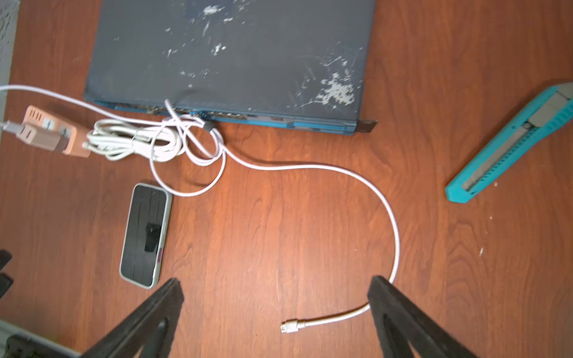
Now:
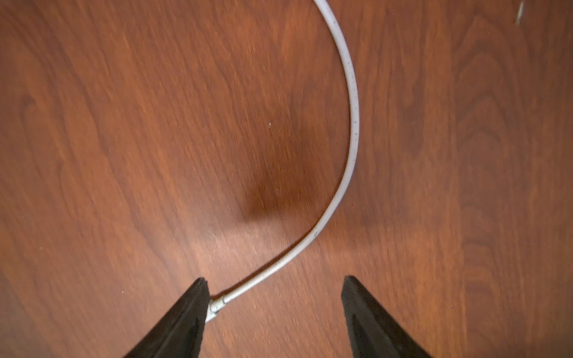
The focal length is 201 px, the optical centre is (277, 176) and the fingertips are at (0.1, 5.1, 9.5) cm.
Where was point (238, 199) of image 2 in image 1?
[329, 275]
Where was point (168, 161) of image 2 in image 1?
[304, 245]
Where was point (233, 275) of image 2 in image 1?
[313, 313]
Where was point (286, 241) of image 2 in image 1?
[346, 307]
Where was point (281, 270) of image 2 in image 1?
[339, 322]
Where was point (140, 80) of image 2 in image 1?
[307, 210]
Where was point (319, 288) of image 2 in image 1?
[356, 343]
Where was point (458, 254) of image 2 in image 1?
out of view
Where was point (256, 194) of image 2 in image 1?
[339, 277]
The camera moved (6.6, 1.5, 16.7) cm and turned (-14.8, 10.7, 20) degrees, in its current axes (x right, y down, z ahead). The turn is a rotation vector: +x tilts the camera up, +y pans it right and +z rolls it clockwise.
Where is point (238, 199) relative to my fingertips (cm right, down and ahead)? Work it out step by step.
In image 1: (329, 275)
Lens distortion: small
With the camera's turn undone = (329, 275) rotated by (14.8, -10.7, -20) degrees = (307, 201)
Parallax in x = 307 - 238 = 69 px
Pixels from centre = 307 - 277 = 30 px
Depth = (focal length * move right - pixels from centre * move ahead) / parallax = (201 * 6.6 - 30 * 16.7) / 69 = (1326.6 - 501) / 69 = 825.6 / 69 = 12.0 cm
Right of the camera = (x - centre x) * depth / focal length = (238 - 277) * 12.0 / 201 = -2.3 cm
Down from the camera = (y - centre y) * depth / focal length = (199 - 176) * 12.0 / 201 = 1.4 cm
Offset = (right, down, depth) - fingertips = (-2.3, 1.4, 12.0) - (0.1, 5.1, 9.5) = (-2.4, -3.7, 2.5) cm
Between the fingers? no
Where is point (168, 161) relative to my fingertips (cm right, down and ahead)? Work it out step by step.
In image 1: (304, 245)
Lens distortion: small
With the camera's turn undone = (304, 245) rotated by (14.8, -10.7, -20) degrees = (278, 185)
Parallax in x = 278 - 168 = 110 px
Pixels from centre = 278 - 277 = 1 px
Depth = (focal length * move right - pixels from centre * move ahead) / parallax = (201 * 6.6 - 1 * 16.7) / 110 = (1326.6 - 16.7) / 110 = 1309.9 / 110 = 11.9 cm
Right of the camera = (x - centre x) * depth / focal length = (168 - 277) * 11.9 / 201 = -6.5 cm
Down from the camera = (y - centre y) * depth / focal length = (161 - 176) * 11.9 / 201 = -0.9 cm
Offset = (right, down, depth) - fingertips = (-6.5, -0.9, 11.9) - (0.1, 5.1, 9.5) = (-6.6, -6.0, 2.4) cm
Between the fingers? no
